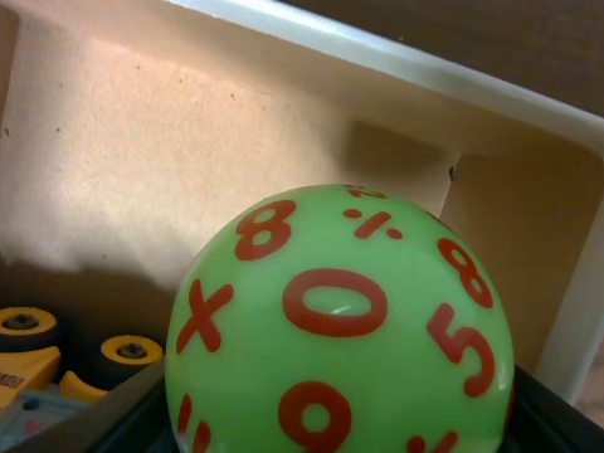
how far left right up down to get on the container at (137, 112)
left 8.1 cm, up 4.4 cm
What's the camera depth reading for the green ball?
around 6.1 cm
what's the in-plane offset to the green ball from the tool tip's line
right 0.1 cm, up 3.0 cm
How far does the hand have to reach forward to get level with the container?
around 9.5 cm
